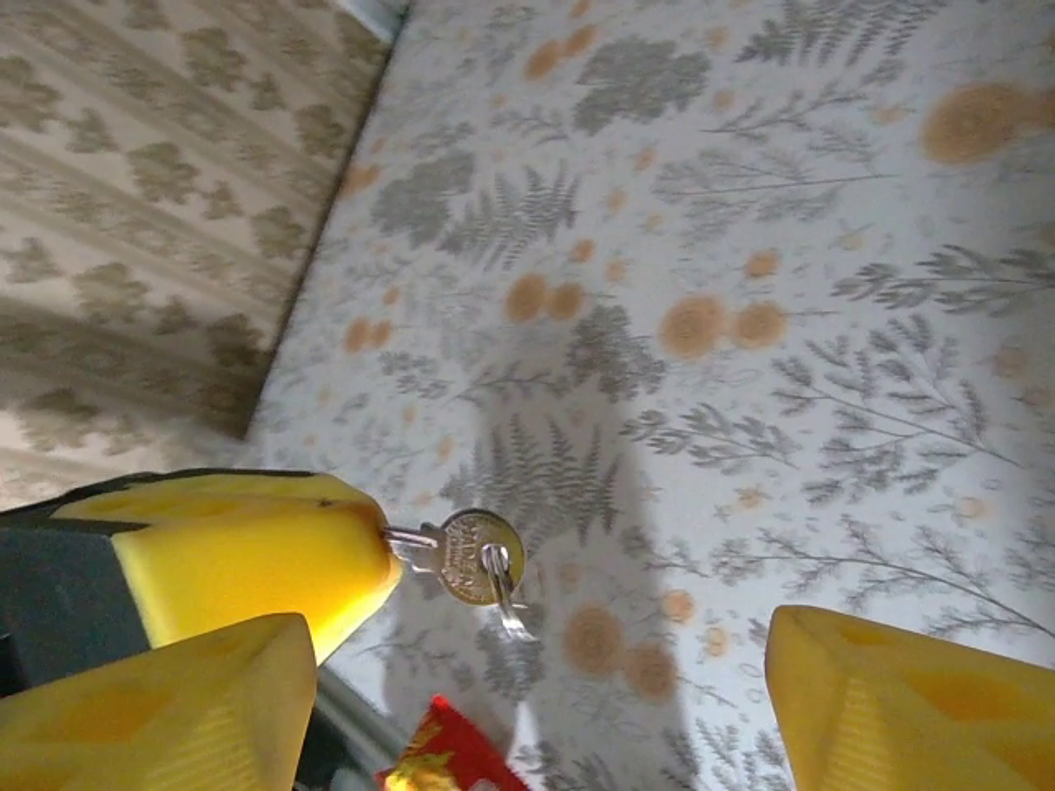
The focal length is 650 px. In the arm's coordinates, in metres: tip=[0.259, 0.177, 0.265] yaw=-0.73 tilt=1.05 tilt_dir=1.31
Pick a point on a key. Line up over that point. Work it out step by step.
Key: at (480, 546)
Going straight down, the gripper lands at: (906, 673)
Offset right in the picture: about -0.014 m
Offset up in the picture: about 0.016 m
Picture right, in the arm's axes = (cos(yaw), sin(yaw)) = (cos(-0.73), sin(-0.73)) = (0.745, -0.667)
Picture up, in the arm's axes = (-sin(yaw), cos(yaw)) = (0.667, 0.745)
Move = offset right * picture right + offset up * picture up = -0.014 * (0.745, -0.667) + 0.016 * (0.667, 0.745) = (0.000, 0.021) m
New position = tip + move = (0.259, 0.177) + (0.000, 0.021) = (0.259, 0.198) m
Distance to move = sqrt(0.000^2 + 0.021^2) = 0.021 m
Lined up before the move (within 0.02 m)? 0.021 >= 0.02, so no
